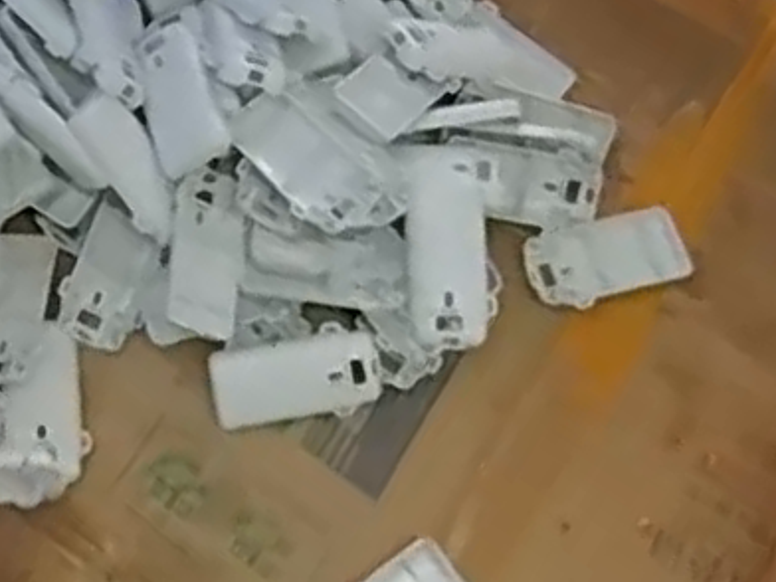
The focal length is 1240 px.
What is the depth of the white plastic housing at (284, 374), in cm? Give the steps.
Opposite edges: (210, 390), (379, 367)
Actual span ≈ 9.8 cm
Span in the image = √((379 − 210)² + (390 − 367)²) = 171 px
Depth = focal length × actual span / span in the image = 1240 × 9.8 / 171 = 71.1 cm
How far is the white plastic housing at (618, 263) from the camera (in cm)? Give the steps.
Opposite edges: (527, 281), (684, 241)
Actual span ≈ 9.9 cm
Span in the image = √((684 − 527)² + (281 − 241)²) = 162 px
Depth = focal length × actual span / span in the image = 1240 × 9.9 / 162 = 75.8 cm
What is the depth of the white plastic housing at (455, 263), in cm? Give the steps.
Opposite edges: (436, 154), (456, 351)
Actual span ≈ 11.4 cm
Span in the image = √((456 − 436)² + (351 − 154)²) = 198 px
Depth = focal length × actual span / span in the image = 1240 × 11.4 / 198 = 71.4 cm
